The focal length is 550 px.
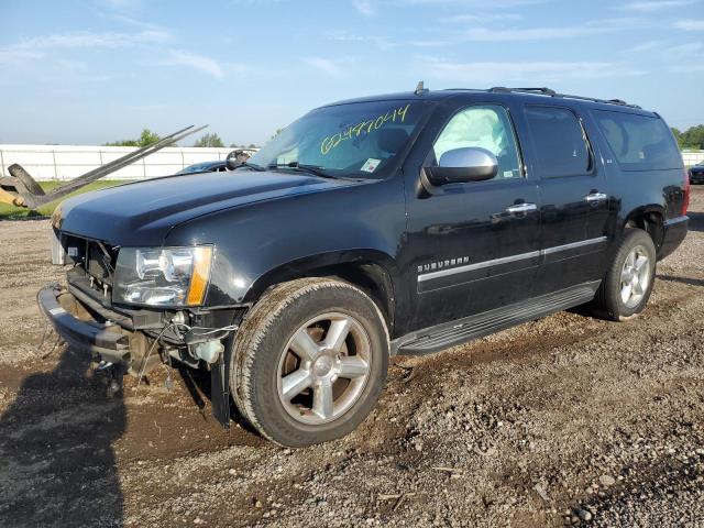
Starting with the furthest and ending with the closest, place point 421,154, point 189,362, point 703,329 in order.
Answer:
point 703,329 → point 421,154 → point 189,362

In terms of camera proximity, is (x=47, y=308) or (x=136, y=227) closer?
(x=136, y=227)

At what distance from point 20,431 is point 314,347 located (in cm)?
173

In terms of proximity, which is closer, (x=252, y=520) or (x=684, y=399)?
(x=252, y=520)

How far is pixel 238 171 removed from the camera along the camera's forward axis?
3.93 m

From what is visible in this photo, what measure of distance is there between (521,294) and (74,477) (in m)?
3.05

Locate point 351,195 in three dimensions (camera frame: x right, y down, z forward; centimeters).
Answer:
(0, -38, 303)

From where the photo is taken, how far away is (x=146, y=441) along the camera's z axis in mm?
3004

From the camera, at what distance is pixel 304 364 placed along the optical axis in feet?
9.61

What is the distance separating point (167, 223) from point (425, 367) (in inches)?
87.0

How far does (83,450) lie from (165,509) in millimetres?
761

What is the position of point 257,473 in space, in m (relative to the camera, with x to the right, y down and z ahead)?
(-0.46, 1.02, 2.71)

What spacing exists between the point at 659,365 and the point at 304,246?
2.93 meters

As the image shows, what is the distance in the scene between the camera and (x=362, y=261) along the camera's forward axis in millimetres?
3066

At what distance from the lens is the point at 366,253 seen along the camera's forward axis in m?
3.02

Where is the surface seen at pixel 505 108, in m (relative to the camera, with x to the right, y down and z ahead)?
(1.11, -1.13, 4.00)

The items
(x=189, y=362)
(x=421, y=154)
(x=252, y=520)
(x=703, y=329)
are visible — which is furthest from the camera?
(x=703, y=329)

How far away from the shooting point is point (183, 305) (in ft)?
8.41

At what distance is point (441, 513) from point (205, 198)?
1898 mm

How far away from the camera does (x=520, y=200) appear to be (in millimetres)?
3801

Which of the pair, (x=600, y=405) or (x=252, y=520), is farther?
(x=600, y=405)

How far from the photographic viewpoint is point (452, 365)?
13.3 ft

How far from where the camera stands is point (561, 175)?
13.7ft
